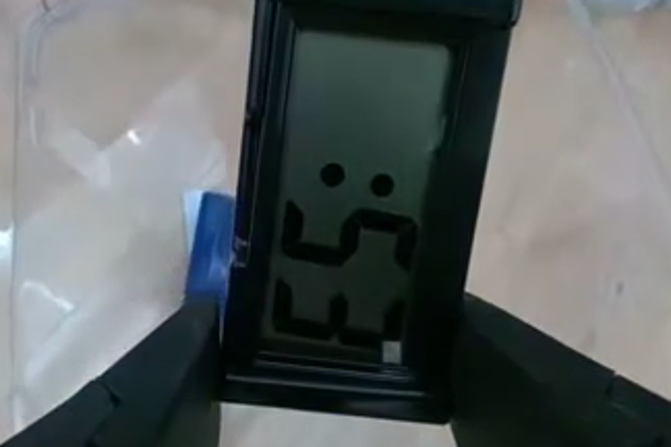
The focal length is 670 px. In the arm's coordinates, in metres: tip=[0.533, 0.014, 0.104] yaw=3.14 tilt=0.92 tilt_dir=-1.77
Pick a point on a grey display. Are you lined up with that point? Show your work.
Grey display: at (361, 183)
Going straight down, the gripper lands at: (326, 315)
Gap right in the image ≈ -0.002 m
Gap up in the image ≈ 0.012 m
Image right, in the arm's axes = (cos(yaw), sin(yaw)) = (cos(3.14), sin(3.14)) = (-1.000, 0.002)
Image up, in the arm's axes = (-sin(yaw), cos(yaw)) = (-0.002, -1.000)
Move = gap right × image right + gap up × image up = -0.002 × (-1.000, 0.002) + 0.012 × (-0.002, -1.000) = (0.002, -0.012) m
Goal = tip + move = (0.533, 0.014) + (0.002, -0.012) = (0.535, 0.002) m
Length of the move = √(0.002² + (-0.012)²) = 0.012 m
Lined up (within 0.02 m)? 0.012 < 0.02, so yes
